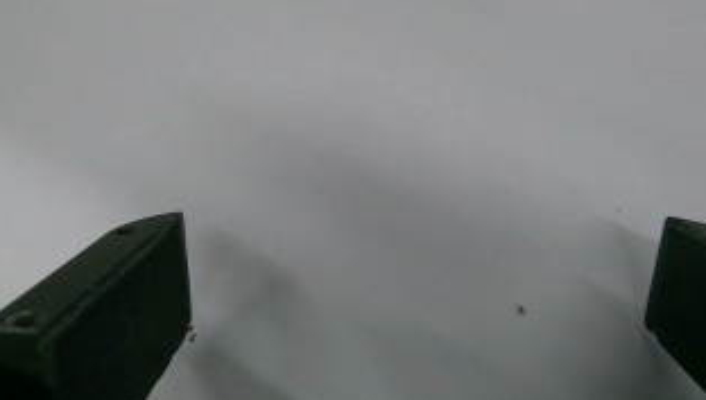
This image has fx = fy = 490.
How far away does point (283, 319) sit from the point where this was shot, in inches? 4.3 inches.
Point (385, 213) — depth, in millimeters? 120 millimeters.
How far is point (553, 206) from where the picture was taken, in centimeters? 11.8 centimeters.
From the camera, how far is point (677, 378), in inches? 3.8 inches.
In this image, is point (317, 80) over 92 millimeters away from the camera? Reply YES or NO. YES.
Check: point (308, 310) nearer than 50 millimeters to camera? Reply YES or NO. NO.
